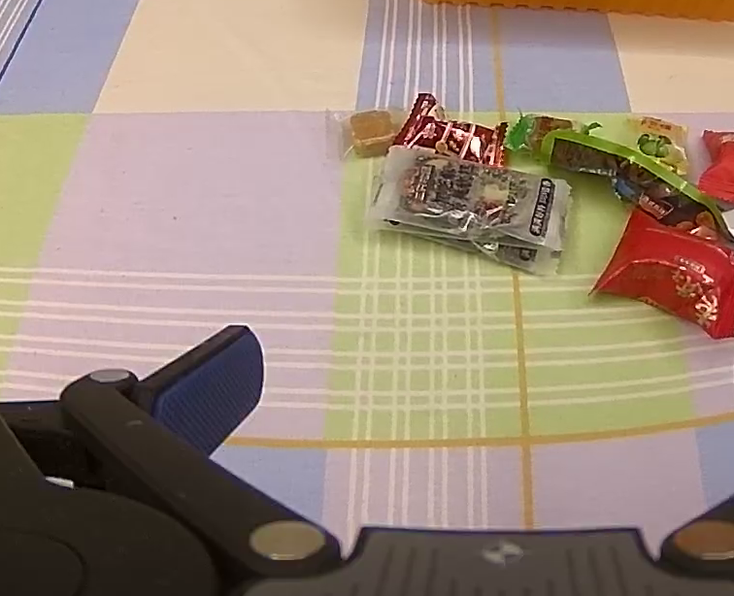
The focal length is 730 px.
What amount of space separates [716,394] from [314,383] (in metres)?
0.167

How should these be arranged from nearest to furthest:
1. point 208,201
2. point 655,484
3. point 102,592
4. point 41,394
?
1. point 102,592
2. point 655,484
3. point 41,394
4. point 208,201

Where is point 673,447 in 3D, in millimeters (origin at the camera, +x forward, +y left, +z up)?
(271, -120, -65)

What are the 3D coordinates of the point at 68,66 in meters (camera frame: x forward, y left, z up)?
(0.390, 0.182, 0.127)

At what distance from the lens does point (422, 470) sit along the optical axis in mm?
275

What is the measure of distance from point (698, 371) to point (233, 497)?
0.261 metres

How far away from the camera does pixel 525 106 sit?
365 millimetres

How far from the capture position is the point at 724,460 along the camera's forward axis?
0.873ft

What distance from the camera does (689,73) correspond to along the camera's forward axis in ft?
1.223

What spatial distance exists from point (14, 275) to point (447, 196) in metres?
0.211

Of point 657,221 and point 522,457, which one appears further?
point 657,221

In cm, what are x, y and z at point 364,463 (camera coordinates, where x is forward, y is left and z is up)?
(27.8, 0.2, -6.5)

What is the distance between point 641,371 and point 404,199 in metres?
0.126

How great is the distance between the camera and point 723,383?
0.925 feet

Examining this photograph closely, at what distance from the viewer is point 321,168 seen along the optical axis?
1.140 ft

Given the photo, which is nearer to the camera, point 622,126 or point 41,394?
point 41,394

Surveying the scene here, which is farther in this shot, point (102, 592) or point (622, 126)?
point (622, 126)

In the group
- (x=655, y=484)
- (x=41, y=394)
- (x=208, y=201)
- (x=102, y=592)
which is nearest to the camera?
(x=102, y=592)

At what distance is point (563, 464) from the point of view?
27.2 cm

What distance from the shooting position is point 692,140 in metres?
0.349

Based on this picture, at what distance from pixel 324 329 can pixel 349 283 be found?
2.4 centimetres

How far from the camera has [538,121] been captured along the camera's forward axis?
1.117 ft

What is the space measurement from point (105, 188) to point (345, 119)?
0.128 m
